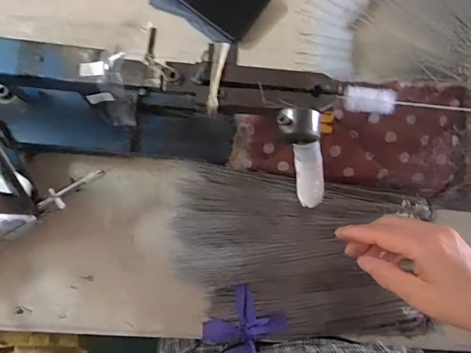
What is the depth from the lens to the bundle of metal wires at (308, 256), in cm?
46.3
